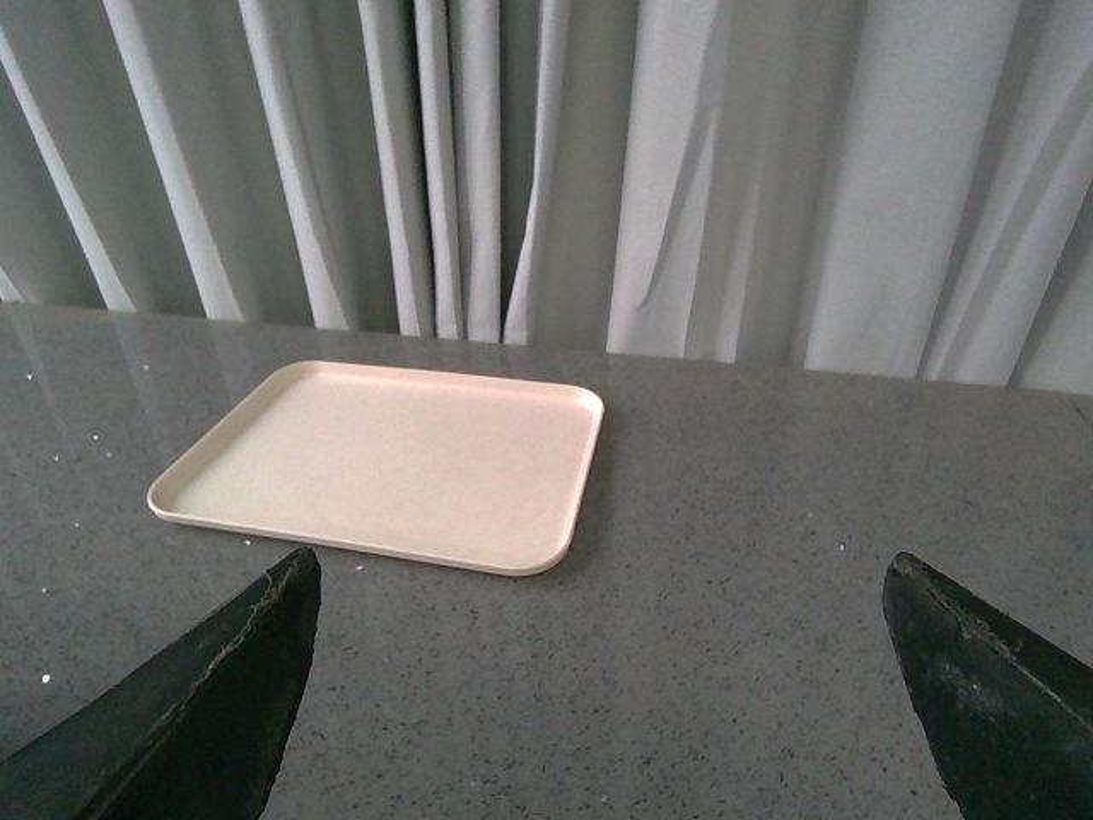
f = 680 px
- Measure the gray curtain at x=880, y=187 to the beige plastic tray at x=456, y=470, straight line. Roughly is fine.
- 16 inches
